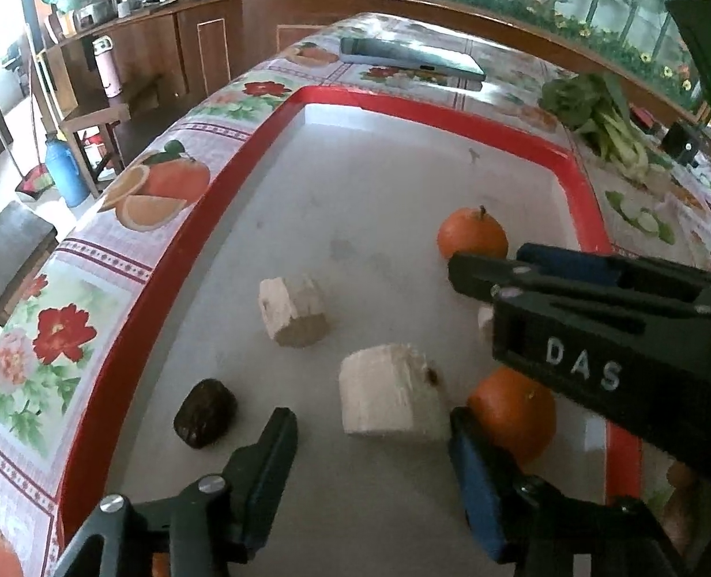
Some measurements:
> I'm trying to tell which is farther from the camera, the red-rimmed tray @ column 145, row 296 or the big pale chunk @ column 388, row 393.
red-rimmed tray
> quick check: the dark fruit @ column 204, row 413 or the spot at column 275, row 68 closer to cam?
dark fruit @ column 204, row 413
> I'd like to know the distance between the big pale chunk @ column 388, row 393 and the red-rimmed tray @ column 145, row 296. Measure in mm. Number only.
99
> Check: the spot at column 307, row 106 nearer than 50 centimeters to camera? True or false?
True.
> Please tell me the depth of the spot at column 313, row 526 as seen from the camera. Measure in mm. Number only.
102
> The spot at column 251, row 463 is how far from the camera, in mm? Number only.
83
